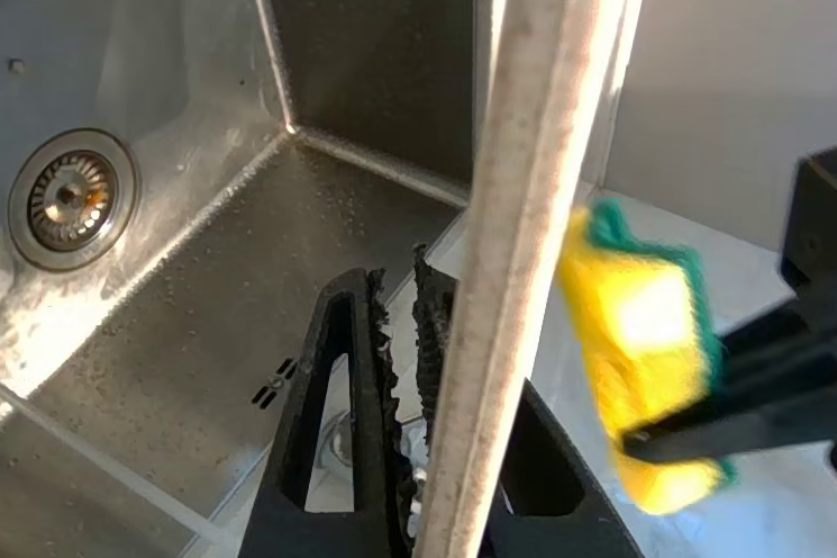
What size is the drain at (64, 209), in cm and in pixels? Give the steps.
Actual span ~ 11.4 cm
Endpoints: (27, 259), (117, 141)
Apparent span = sqrt((117 - 27)**2 + (259 - 141)**2) = 148 px
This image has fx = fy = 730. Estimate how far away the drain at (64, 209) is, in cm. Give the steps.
Distance from the camera = focal length * actual span / apparent span = 730 * 11.4 / 148 = 56.2 cm
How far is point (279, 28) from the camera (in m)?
0.639
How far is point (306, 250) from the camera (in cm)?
65.2
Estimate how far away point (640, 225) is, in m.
0.745
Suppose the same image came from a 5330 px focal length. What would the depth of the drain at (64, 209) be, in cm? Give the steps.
Distance from the camera = focal length * actual span / apparent span = 5330 * 11.4 / 148 = 410.6 cm
